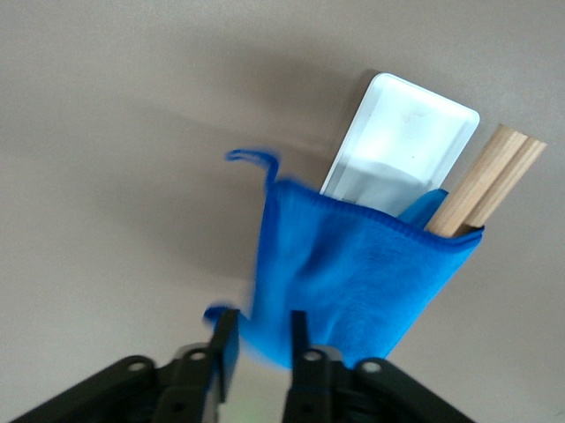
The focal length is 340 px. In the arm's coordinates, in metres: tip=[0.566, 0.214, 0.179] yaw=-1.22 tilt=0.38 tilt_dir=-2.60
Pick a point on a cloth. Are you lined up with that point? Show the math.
Cloth: pixel (364, 269)
Spot straight below the gripper: (261, 270)
Offset right in the picture ≈ 0.063 m
Offset up in the picture ≈ 0.004 m
Picture right, in the arm's axes = (cos(yaw), sin(yaw)) = (cos(-1.22), sin(-1.22)) = (0.344, -0.939)
Picture up, in the arm's axes = (-sin(yaw), cos(yaw)) = (0.939, 0.344)
Move = offset right × picture right + offset up × picture up = 0.063 × (0.344, -0.939) + 0.004 × (0.939, 0.344) = (0.025, -0.058) m
New position = tip + move = (0.566, 0.214) + (0.025, -0.058) = (0.591, 0.156) m
Length of the move = √(0.025² + (-0.058)²) = 0.063 m
Lined up (within 0.02 m)? 0.063 ≥ 0.02, so no
